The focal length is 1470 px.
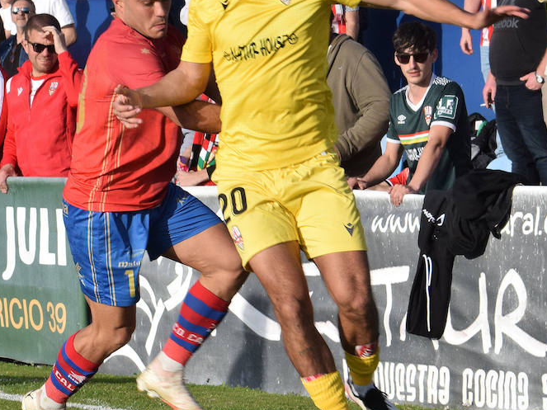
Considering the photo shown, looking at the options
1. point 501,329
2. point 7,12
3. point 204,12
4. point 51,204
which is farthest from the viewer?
point 7,12

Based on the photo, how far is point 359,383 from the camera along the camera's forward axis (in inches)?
258

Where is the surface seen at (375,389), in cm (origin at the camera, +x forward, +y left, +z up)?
(652, -45, -82)

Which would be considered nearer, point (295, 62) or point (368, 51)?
point (295, 62)

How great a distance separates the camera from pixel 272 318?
9.08 m

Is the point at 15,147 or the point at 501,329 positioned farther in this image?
the point at 15,147

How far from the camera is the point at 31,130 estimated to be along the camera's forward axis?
1065cm

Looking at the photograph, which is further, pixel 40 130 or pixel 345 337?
pixel 40 130

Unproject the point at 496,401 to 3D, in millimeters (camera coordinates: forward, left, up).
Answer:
(8092, -1212, -1070)

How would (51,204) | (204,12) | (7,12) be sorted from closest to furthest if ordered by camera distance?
1. (204,12)
2. (51,204)
3. (7,12)

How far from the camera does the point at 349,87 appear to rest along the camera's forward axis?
8.88 metres

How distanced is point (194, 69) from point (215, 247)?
0.96m

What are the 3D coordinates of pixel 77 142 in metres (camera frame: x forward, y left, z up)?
(6.94, 0.93, 0.30)

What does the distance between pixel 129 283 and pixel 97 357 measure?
39 centimetres

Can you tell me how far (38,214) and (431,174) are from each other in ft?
9.27

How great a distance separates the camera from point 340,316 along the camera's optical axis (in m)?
6.37

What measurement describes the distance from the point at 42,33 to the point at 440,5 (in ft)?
16.3

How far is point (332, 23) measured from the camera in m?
12.7

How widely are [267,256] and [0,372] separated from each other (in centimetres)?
416

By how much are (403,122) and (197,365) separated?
205 cm

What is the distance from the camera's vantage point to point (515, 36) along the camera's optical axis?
11399 millimetres

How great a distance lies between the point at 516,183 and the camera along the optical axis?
321 inches

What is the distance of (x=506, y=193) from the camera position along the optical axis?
808 cm
